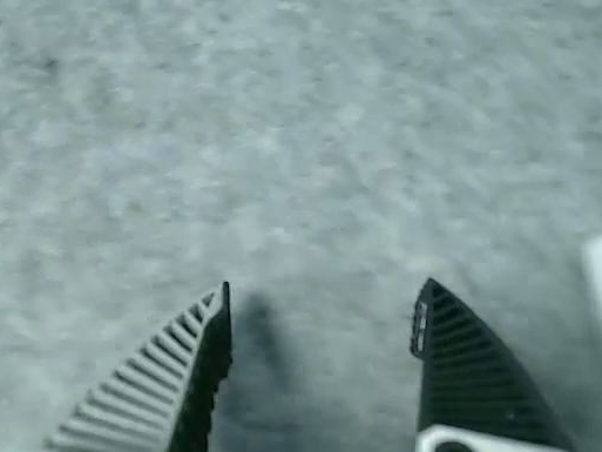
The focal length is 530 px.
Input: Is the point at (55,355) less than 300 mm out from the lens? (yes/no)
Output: Yes
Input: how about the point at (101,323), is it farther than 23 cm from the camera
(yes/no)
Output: No
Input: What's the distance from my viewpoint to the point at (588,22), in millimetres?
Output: 130
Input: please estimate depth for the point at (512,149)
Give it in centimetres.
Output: 12.7
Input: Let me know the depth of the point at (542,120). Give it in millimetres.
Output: 127
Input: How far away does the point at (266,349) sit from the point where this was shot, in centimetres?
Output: 12.4
